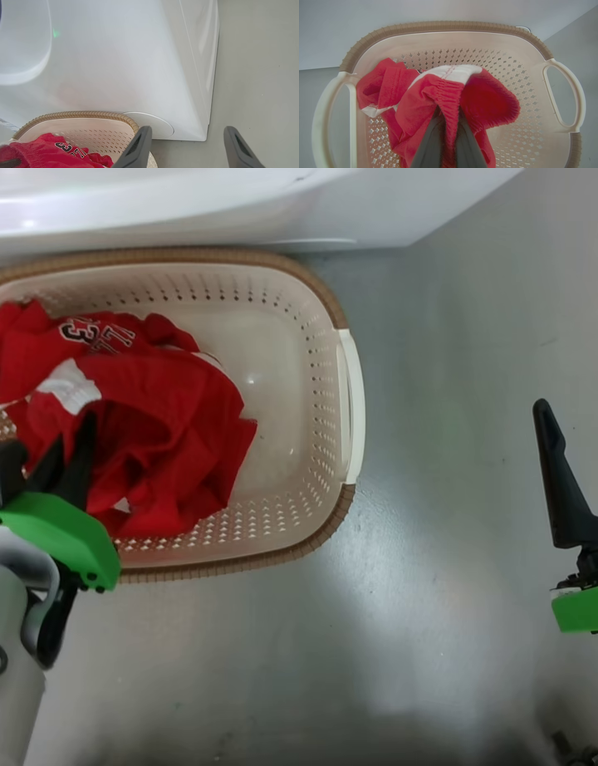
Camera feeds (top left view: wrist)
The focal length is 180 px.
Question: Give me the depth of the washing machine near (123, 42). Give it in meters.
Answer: 0.220 meters or so.

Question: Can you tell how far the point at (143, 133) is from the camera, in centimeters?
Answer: The point at (143, 133) sits about 9.8 centimeters away.

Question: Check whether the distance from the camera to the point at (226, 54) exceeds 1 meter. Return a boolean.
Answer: False

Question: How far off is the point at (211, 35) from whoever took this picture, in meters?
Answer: About 0.438 meters.

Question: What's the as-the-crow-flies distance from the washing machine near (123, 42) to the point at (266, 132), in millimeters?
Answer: I get 335 millimeters.

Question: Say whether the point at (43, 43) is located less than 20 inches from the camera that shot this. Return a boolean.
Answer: True

